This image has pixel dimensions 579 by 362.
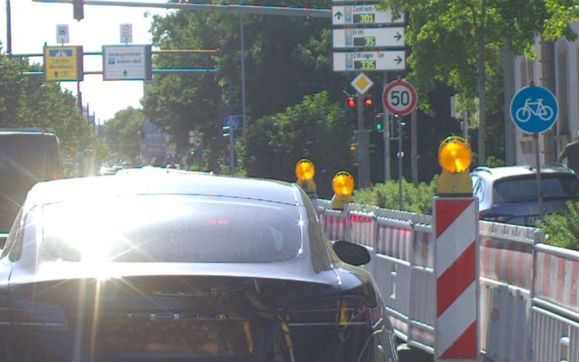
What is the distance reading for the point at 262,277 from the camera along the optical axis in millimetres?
9133

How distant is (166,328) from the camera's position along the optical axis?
8710 millimetres

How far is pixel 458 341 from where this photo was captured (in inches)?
574

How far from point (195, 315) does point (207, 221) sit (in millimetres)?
914

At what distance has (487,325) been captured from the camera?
47.8 ft

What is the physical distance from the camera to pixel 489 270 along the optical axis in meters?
14.6

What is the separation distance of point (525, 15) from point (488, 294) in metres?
22.6

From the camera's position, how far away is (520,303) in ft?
46.6

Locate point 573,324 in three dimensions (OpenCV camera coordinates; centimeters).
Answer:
(150, 75, 1217)

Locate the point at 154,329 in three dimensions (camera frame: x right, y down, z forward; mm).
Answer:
(-526, 575, 8981)

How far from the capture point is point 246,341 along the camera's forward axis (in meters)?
9.04

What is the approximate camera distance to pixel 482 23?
123 feet

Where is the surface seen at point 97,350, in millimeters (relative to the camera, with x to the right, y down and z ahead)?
(-743, 655, 8896)

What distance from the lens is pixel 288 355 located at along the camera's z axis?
898 centimetres
